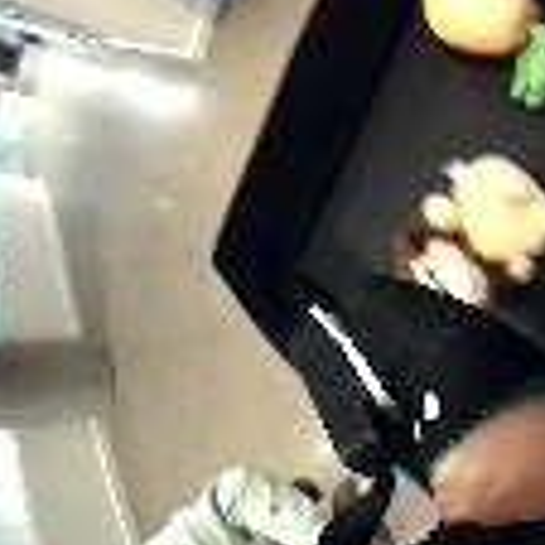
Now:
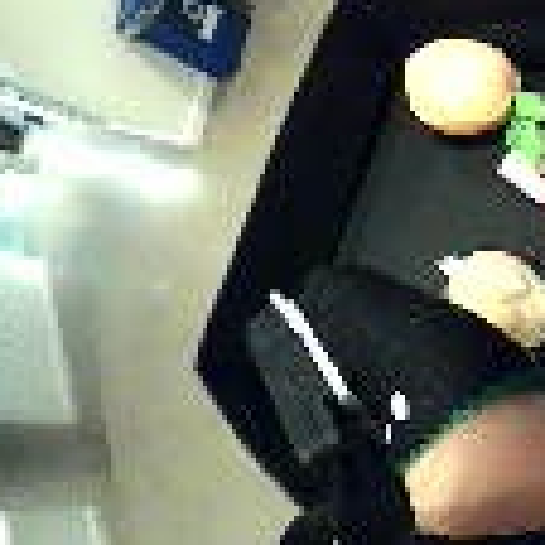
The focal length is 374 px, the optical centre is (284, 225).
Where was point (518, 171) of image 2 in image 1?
[530, 97]
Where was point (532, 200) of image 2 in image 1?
[542, 125]
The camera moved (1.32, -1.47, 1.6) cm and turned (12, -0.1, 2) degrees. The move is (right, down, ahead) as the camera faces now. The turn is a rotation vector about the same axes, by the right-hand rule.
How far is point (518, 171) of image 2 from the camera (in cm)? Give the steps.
In image 1: (530, 97)
Lens distortion: too large to triangulate
Depth ~ 27.0 cm
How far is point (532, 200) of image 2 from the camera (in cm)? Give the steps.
In image 1: (542, 125)
Lens distortion: too large to triangulate
Depth ~ 27.2 cm
